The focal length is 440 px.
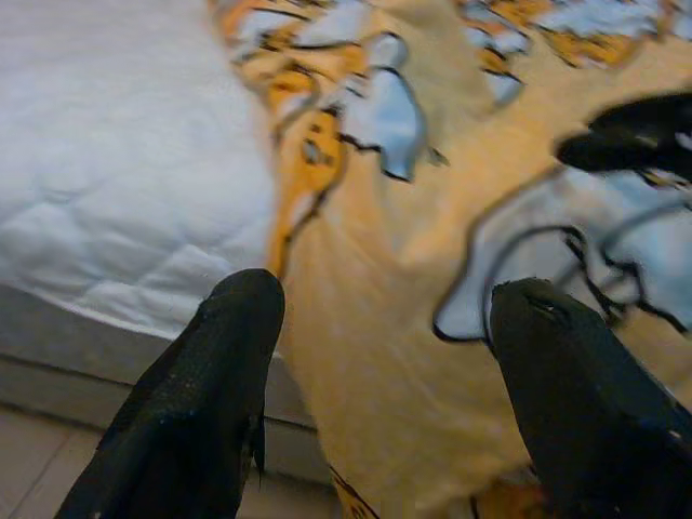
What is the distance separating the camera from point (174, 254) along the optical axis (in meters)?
0.43

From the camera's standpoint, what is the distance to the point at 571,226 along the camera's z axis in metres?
0.34

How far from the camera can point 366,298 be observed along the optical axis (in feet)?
1.12

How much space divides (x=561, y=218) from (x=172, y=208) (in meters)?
0.35

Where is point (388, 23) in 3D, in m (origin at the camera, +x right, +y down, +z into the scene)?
(0.036, -0.223, 0.412)

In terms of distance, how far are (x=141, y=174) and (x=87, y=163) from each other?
7.5 cm

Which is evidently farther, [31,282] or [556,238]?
[31,282]

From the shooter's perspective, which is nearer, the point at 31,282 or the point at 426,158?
the point at 426,158

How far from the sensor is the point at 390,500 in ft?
1.36

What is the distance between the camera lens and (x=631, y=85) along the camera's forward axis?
48.5cm

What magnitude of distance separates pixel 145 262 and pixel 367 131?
10.08 inches

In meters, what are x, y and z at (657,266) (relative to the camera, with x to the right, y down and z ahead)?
(0.223, 0.003, 0.320)

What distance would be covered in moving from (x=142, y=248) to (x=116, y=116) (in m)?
0.21

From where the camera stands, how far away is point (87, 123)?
535 millimetres

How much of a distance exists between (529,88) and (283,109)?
0.27m

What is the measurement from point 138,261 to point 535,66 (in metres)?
0.49

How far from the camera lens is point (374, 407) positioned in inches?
14.18

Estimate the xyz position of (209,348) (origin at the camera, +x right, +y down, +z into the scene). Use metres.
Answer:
(-0.022, 0.014, 0.070)

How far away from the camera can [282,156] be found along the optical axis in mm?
415

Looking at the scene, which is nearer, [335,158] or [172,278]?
[335,158]

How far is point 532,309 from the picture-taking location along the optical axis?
0.09 metres
